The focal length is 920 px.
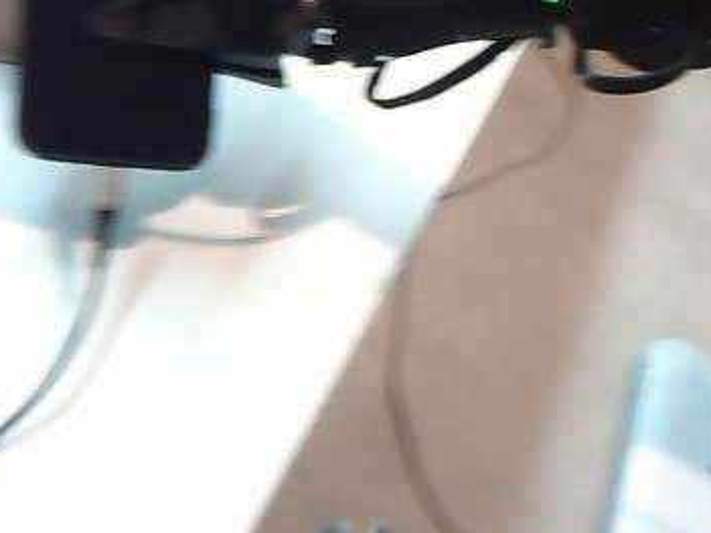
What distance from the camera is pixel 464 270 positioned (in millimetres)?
1638

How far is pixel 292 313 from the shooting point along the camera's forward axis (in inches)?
18.52

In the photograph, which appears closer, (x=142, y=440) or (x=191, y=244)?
(x=142, y=440)

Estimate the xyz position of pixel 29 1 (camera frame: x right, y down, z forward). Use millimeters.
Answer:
(-150, -124, 437)

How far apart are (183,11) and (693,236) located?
180.5 centimetres

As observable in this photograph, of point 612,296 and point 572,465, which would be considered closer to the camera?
point 572,465

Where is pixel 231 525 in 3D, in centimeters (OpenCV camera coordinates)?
(-5.1, 10.8, 40.2)

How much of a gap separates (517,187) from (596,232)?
7.70 inches

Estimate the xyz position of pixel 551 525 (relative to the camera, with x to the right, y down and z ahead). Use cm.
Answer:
(30.3, 39.7, 142.8)

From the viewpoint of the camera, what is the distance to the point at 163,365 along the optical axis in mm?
427

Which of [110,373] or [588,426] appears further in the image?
[588,426]

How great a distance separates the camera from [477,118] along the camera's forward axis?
0.616 meters

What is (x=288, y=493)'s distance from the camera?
1278mm

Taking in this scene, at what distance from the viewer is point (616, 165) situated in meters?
2.020

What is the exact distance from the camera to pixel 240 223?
48.6cm

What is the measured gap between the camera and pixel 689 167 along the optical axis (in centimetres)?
214.9

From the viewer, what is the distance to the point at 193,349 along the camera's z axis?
43.7 cm

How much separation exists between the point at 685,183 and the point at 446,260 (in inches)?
31.25

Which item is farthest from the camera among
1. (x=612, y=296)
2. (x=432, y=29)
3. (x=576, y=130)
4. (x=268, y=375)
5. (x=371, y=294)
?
(x=576, y=130)

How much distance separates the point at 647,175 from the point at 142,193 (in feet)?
5.810

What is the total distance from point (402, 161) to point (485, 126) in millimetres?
1373

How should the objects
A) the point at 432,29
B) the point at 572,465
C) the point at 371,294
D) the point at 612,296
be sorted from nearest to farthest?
the point at 432,29 < the point at 371,294 < the point at 572,465 < the point at 612,296

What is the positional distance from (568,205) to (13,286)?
5.154 ft
